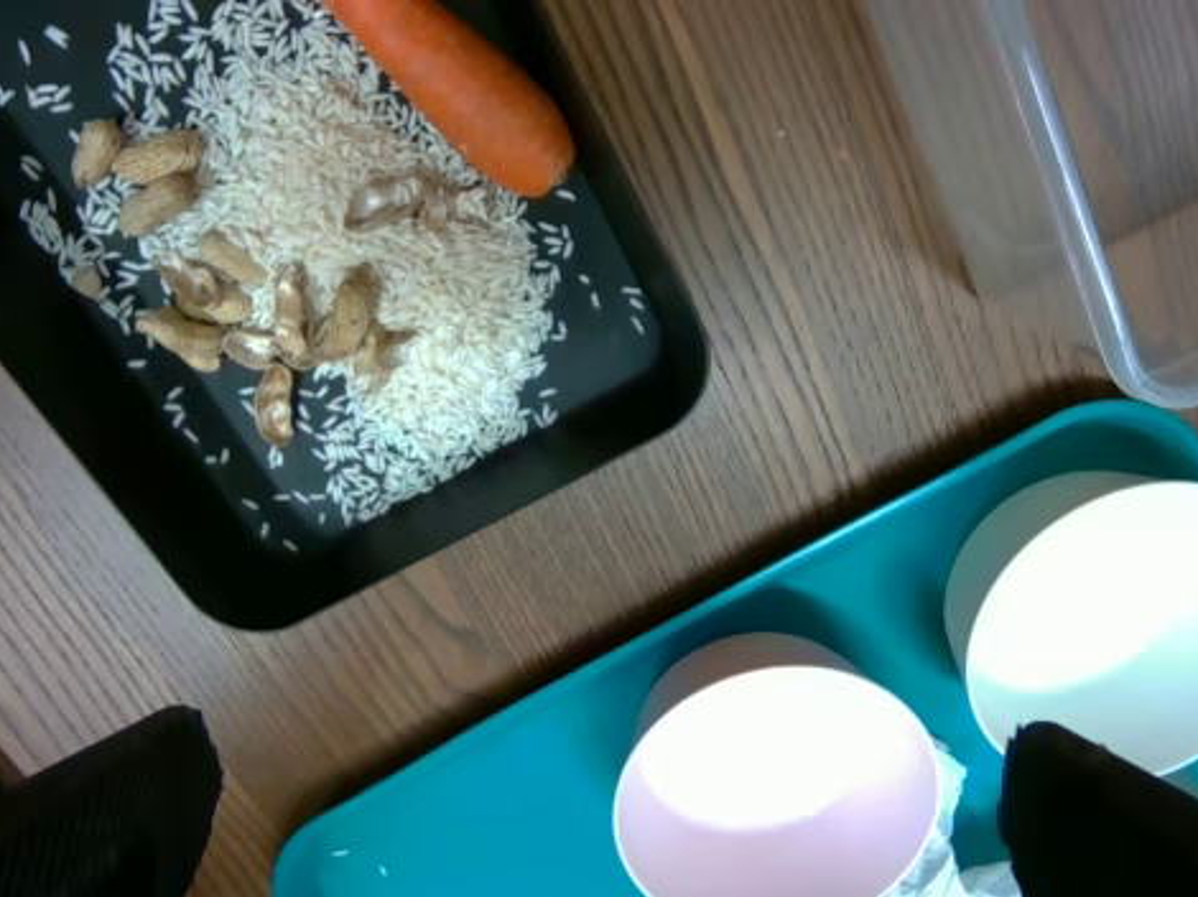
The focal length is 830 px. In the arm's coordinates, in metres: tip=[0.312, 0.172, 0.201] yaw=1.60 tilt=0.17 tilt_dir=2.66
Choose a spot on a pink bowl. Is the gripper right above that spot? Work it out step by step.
Pink bowl: pixel (776, 793)
Where the gripper would land: (562, 377)
Gap right in the picture ≈ 0.090 m
Gap up in the picture ≈ -0.179 m
Picture right, in the arm's axes = (cos(yaw), sin(yaw)) = (cos(1.60), sin(1.60)) = (-0.029, 1.000)
Picture up, in the arm's axes = (-sin(yaw), cos(yaw)) = (-1.000, -0.029)
Move = gap right * picture right + gap up * picture up = 0.090 * (-0.029, 1.000) + (-0.179) * (-1.000, -0.029) = (0.176, 0.095) m
Target = tip + move = (0.312, 0.172) + (0.176, 0.095) = (0.488, 0.267) m
Distance to move = sqrt(0.176^2 + 0.095^2) = 0.200 m
Lined up (within 0.02 m)? 0.200 >= 0.02, so no
